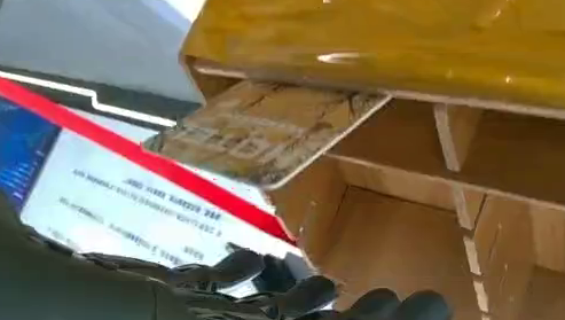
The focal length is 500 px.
(1) what depth is the surface at x=211, y=39 at
In mm, please.
Solution: 175
(2) depth of the surface at x=122, y=197 relative to the surface at x=448, y=20, how much more
In mm, please.
Solution: 3937
(3) Which one is less deep in the scene, the surface at x=328, y=52 or the surface at x=447, y=287?
Solution: surface at x=328, y=52
